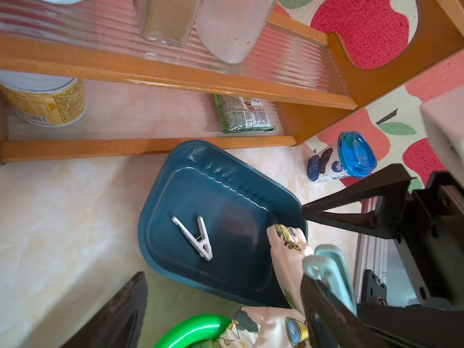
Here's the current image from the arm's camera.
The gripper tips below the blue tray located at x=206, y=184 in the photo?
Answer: yes
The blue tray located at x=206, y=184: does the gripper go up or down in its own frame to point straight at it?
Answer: down
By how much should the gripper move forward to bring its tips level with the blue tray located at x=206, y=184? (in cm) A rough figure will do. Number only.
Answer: 22
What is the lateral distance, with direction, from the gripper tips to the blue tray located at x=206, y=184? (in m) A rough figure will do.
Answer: left: 0.03
